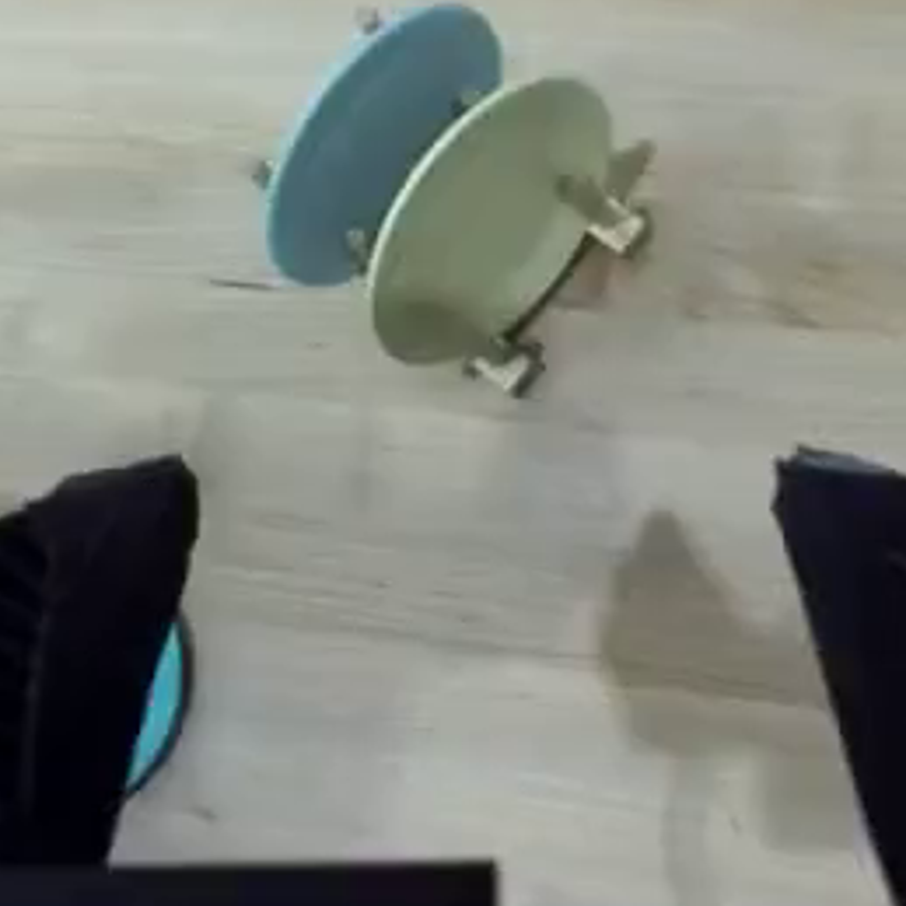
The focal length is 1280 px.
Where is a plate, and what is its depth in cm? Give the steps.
Pixel: (418, 64)
Endpoints: (277, 265), (465, 8)
Span in pixels = √((465 - 277)² + (265 - 8)²) = 318 px
Real span ≈ 10.6 cm
Distance from the camera = focal length × real span / span in pixels = 1280 × 10.6 / 318 = 42.7 cm
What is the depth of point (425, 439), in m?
0.504
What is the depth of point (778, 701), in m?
0.456
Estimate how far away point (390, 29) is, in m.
0.404
